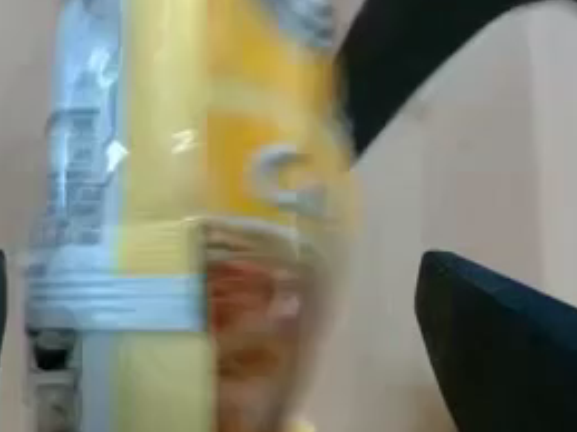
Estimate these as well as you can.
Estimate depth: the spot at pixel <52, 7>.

0.258 m

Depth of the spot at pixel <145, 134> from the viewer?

0.101 m

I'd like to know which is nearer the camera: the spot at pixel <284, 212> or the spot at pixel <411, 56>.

the spot at pixel <284, 212>

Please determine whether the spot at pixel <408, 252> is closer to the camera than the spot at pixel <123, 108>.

no

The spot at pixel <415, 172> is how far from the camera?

0.287 m

